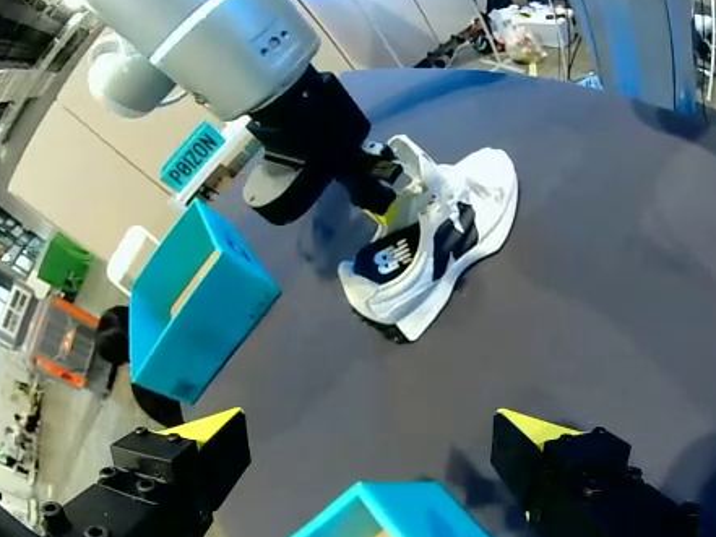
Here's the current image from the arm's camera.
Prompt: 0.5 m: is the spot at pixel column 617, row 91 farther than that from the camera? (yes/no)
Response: yes

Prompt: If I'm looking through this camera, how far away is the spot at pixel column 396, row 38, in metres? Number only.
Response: 2.163

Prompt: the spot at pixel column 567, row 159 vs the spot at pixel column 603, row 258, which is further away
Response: spot at pixel column 567, row 159

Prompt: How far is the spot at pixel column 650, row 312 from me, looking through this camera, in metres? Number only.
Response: 0.257

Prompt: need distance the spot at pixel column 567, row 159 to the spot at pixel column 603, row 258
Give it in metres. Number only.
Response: 0.175

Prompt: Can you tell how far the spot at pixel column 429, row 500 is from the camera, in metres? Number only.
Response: 0.244

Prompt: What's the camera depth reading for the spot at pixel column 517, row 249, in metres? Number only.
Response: 0.390

